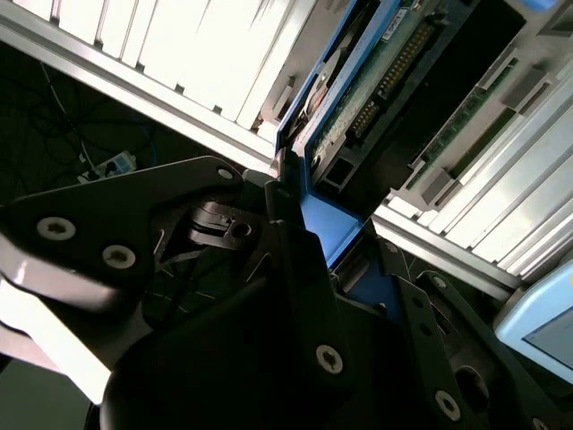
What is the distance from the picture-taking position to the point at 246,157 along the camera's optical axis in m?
0.365

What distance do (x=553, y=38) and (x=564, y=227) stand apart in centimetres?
21.6

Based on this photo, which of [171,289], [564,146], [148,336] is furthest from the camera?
[171,289]

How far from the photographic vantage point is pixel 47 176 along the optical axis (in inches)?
51.90

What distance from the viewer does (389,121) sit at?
0.383 feet

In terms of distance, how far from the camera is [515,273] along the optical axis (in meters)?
0.421

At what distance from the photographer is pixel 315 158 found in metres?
0.147

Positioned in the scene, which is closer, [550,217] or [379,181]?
[379,181]

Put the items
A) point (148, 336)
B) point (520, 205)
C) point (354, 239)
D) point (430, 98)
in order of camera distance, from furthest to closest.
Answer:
point (520, 205) → point (354, 239) → point (430, 98) → point (148, 336)

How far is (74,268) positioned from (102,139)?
53.50 inches

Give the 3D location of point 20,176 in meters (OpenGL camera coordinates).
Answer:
(-1.000, 0.137, -1.320)

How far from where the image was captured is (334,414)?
0.063 m

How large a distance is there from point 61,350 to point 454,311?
0.345 ft

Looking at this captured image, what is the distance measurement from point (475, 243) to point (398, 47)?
1.171 ft

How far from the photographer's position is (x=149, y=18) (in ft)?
1.002

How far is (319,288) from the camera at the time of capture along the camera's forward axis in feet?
0.269

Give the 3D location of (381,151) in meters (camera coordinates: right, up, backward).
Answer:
(0.033, 0.021, -0.120)

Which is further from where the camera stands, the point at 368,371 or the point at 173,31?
the point at 173,31

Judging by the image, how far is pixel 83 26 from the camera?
1.020 ft

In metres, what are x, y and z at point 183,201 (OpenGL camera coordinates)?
(-0.027, 0.003, -0.093)

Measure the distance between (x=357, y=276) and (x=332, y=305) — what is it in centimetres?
4.9

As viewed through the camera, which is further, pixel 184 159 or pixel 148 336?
pixel 184 159

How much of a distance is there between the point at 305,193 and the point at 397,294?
4.9 centimetres
